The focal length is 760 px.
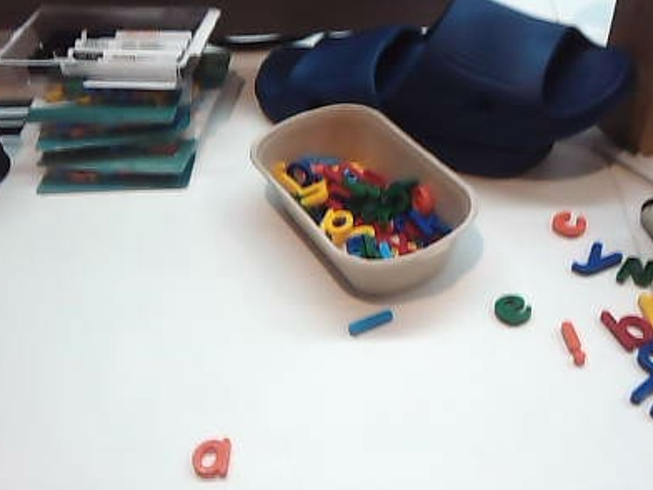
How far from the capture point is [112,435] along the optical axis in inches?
18.03

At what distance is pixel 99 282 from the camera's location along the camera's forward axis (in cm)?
55.8

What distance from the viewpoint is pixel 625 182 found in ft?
1.955

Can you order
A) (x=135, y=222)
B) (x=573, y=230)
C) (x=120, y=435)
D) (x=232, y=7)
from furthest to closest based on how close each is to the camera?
(x=232, y=7), (x=135, y=222), (x=573, y=230), (x=120, y=435)

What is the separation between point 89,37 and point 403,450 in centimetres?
47.6

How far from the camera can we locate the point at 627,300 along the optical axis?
506 mm

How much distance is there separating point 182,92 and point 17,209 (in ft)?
0.552

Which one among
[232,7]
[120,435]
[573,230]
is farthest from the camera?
[232,7]

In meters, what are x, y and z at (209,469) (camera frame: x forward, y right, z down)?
(0.432, -0.067, 0.128)

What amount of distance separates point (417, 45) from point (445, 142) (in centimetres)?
9.9

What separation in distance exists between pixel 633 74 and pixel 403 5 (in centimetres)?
25.6

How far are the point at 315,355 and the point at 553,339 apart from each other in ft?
0.506

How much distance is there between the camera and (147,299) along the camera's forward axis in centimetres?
54.3

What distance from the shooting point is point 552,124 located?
0.559m

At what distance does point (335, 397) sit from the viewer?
1.530 ft

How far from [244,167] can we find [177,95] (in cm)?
8.3

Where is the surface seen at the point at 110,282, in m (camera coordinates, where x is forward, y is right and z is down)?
(0.557, -0.158, 0.028)

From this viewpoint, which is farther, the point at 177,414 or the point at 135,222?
the point at 135,222

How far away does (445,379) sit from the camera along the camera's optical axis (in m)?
0.470

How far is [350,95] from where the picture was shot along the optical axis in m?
0.624

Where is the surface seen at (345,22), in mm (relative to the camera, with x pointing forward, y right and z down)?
(761, 19, -221)

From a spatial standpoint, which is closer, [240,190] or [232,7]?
[240,190]
